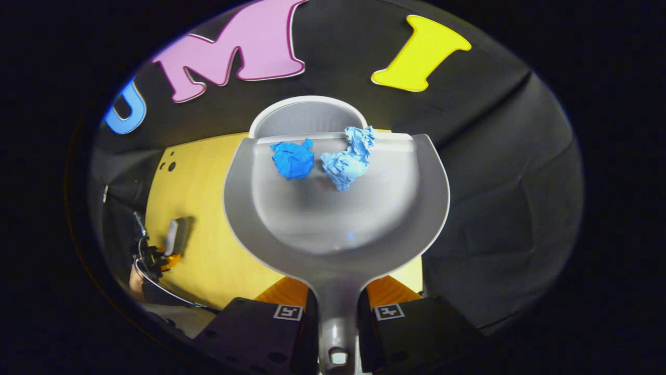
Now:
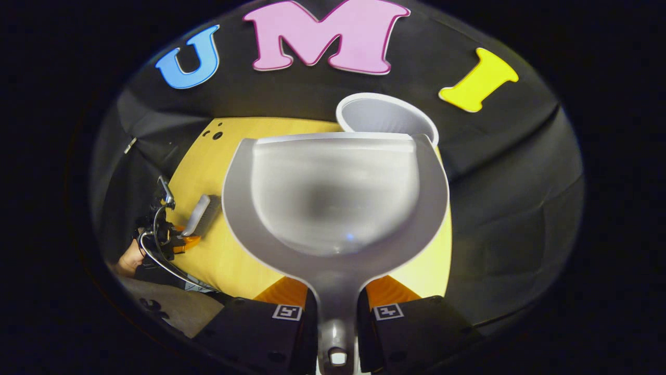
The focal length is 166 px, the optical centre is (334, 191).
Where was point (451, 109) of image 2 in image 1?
[391, 92]
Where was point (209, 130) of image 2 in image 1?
[164, 162]
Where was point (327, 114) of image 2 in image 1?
hidden
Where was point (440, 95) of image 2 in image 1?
[373, 80]
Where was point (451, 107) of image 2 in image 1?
[391, 90]
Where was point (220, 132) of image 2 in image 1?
[174, 162]
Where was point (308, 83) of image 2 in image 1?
[229, 101]
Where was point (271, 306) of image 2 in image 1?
on the gripper
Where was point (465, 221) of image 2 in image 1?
hidden
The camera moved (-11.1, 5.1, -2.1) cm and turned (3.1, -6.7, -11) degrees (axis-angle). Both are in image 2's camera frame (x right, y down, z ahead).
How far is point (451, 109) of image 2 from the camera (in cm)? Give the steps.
In image 1: (391, 92)
Lens distortion: too large to triangulate
Depth by eye ≈ 35.1 cm
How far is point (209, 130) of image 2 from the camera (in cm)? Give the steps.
In image 1: (164, 162)
Lens distortion: too large to triangulate
Depth by eye ≈ 57.0 cm
